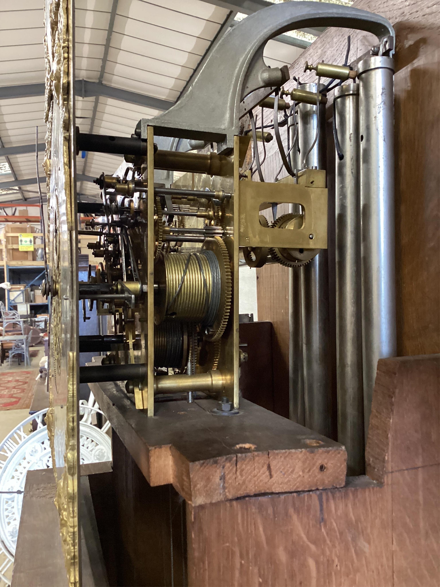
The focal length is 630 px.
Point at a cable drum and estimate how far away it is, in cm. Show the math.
Position in the image: (213, 288)
Endpoints: (211, 325), (213, 252)
Size in the image = √((213 - 211)² + (325 - 252)²) = 73 px
Real size ≈ 6.1 cm
Depth = focal length × real size / size in the image = 630 × 6.1 / 73 = 52.6 cm
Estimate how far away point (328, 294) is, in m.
0.670
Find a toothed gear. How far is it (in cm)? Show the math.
Position in the image: (226, 287)
Endpoints: (219, 236), (221, 336)
Size in the image = √((221 - 219)² + (336 - 236)²) = 100 px
Real size ≈ 8.4 cm
Depth = focal length × real size / size in the image = 630 × 8.4 / 100 = 52.9 cm
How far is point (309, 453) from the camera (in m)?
0.439
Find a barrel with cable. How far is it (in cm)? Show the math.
Position in the image: (190, 287)
Endpoints: (190, 253), (190, 321)
Size in the image = 321 - 253 = 68 px
Real size ≈ 5.7 cm
Depth = focal length × real size / size in the image = 630 × 5.7 / 68 = 52.8 cm
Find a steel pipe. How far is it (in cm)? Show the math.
Position in the image: (349, 280)
Endpoints: (346, 86), (352, 473)
Size in the image = √((352 - 346)² + (473 - 86)²) = 387 px
Real size ≈ 37.1 cm
Depth = focal length × real size / size in the image = 630 × 37.1 / 387 = 60.4 cm
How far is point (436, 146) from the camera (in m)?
0.539
